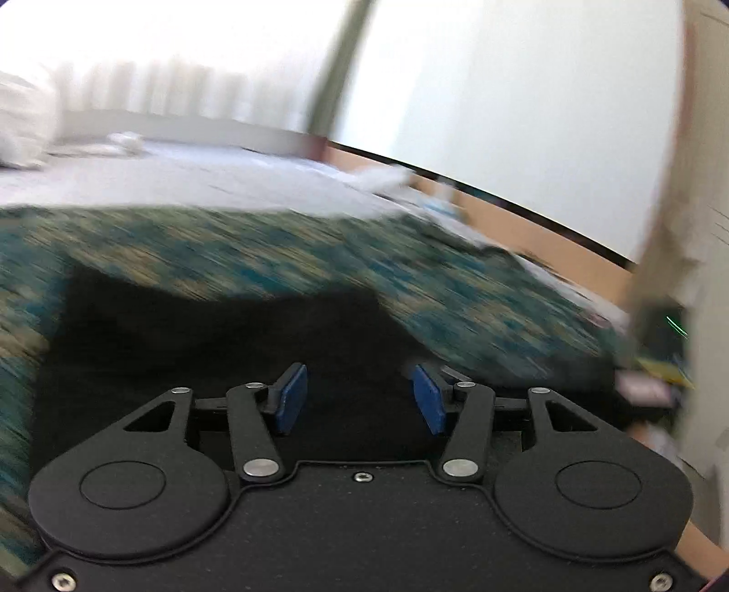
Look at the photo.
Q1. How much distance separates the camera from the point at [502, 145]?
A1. 1.018 m

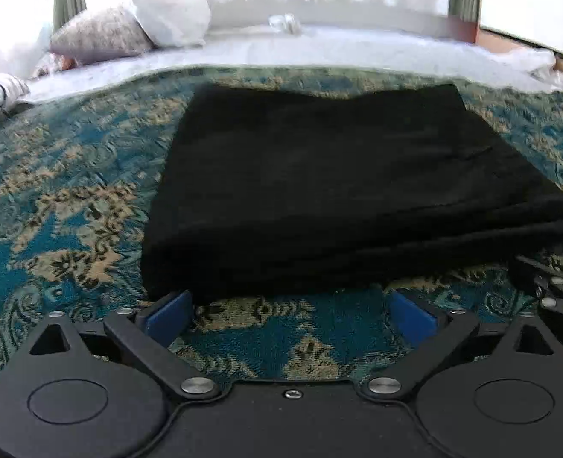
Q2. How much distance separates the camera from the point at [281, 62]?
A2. 0.613 m

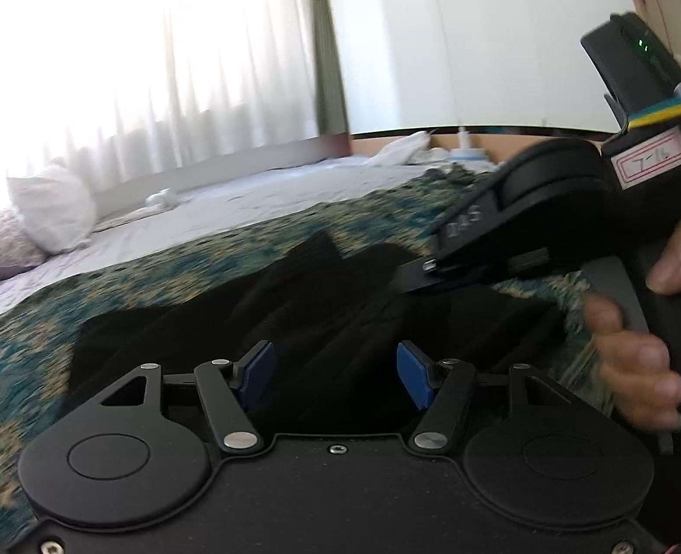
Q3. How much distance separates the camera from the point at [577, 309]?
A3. 0.221 m

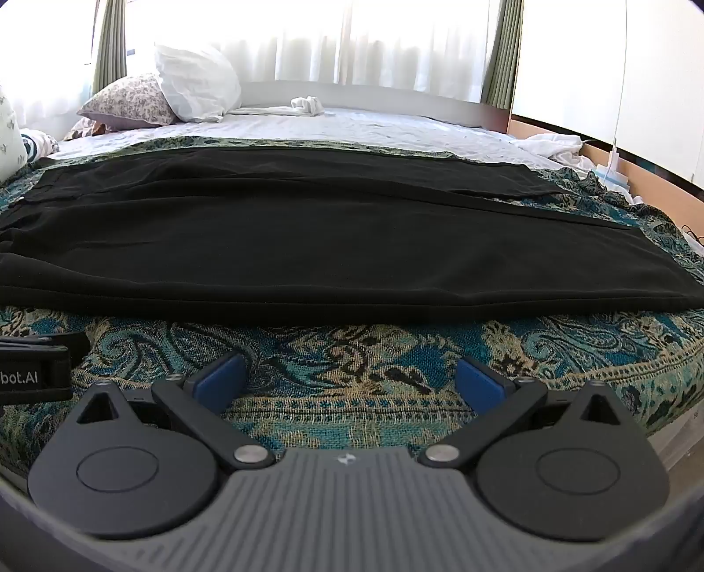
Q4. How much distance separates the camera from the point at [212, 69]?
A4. 0.985 m

